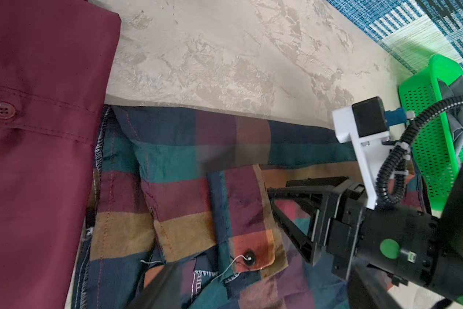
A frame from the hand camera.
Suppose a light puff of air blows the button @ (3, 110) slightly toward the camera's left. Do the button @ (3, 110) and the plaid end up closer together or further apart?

further apart

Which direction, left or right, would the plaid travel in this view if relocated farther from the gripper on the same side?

left

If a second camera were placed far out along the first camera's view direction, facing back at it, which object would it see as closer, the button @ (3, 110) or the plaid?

the plaid

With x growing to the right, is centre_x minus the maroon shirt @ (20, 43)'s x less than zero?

no

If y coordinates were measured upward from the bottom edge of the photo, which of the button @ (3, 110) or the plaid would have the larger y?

the button

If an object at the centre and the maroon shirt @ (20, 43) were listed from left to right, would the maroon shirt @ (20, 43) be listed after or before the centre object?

before

